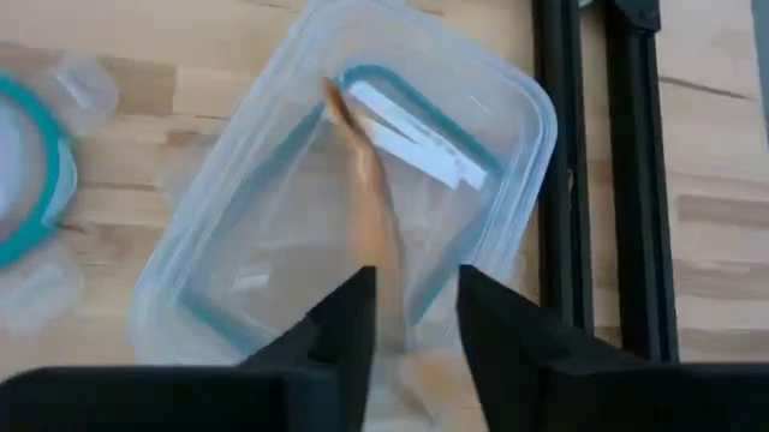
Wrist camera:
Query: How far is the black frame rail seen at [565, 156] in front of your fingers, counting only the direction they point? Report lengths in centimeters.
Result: 13.0 centimeters
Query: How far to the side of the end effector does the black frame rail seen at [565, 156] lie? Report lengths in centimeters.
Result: 9.7 centimeters to the right
